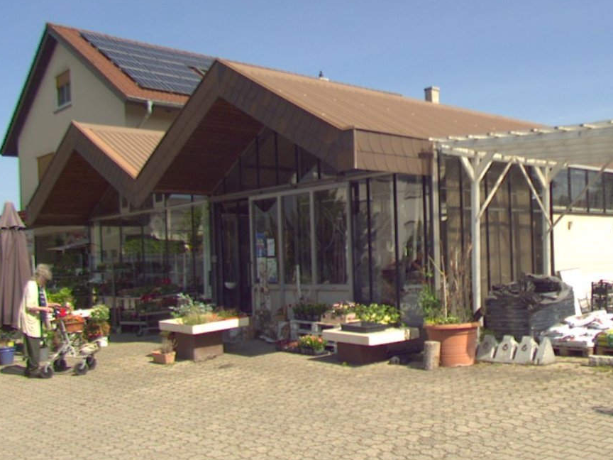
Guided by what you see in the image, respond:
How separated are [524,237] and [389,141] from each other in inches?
147

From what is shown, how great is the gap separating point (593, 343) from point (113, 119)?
17.7 metres

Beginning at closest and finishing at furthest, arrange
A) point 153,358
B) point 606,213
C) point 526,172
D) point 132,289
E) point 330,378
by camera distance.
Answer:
point 330,378 → point 153,358 → point 526,172 → point 606,213 → point 132,289

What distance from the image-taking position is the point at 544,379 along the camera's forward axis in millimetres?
7817

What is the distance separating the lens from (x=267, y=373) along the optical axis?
9860 millimetres

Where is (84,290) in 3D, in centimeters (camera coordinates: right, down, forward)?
(-546, 151, 1858)

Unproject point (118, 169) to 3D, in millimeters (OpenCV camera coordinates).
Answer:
(-3653, -1150, 14747)

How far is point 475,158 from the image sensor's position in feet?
32.9

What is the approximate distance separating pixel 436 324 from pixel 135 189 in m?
7.36

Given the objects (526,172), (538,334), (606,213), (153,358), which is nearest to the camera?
(538,334)

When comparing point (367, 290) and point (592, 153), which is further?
point (367, 290)

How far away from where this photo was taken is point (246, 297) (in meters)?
15.6

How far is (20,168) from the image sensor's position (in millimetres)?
30192

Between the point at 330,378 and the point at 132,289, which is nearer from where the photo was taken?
the point at 330,378

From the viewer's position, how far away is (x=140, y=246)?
68.6 ft

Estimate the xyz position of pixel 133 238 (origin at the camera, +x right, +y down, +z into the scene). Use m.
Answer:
(-4.31, 0.23, 18.62)

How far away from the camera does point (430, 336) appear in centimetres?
1004

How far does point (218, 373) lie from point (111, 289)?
27.0 feet

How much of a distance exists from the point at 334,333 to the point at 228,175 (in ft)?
18.0

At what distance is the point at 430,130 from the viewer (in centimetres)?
1154

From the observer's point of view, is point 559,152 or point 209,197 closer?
point 559,152

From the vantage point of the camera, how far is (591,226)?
1273cm

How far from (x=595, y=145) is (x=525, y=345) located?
278 cm
